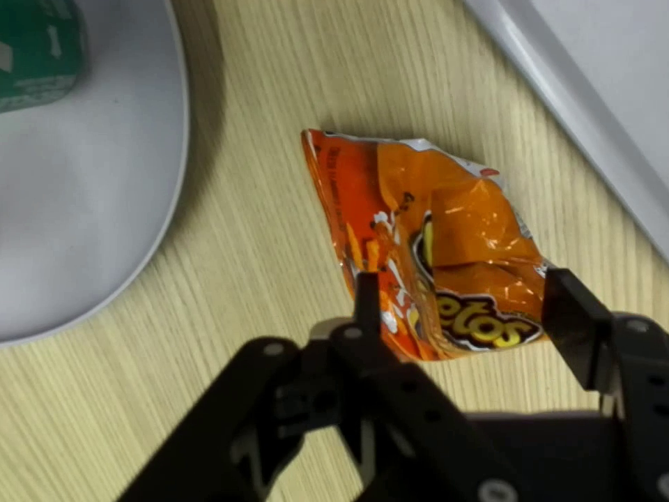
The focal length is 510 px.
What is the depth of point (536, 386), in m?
0.277
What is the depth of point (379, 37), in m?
0.211
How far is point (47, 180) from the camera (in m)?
0.236
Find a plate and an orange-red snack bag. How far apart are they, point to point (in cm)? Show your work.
Plate: at (67, 168), depth ≈ 23.3 cm
Orange-red snack bag: at (426, 225), depth ≈ 18.1 cm
Gap in the image plane ≈ 16.1 cm
Depth gap = 23.3 − 18.1 = 5.2 cm
Straight-line distance = √(gap in the image plane² + depth gap²) = √(16.1² + 5.2²) = 16.9 cm
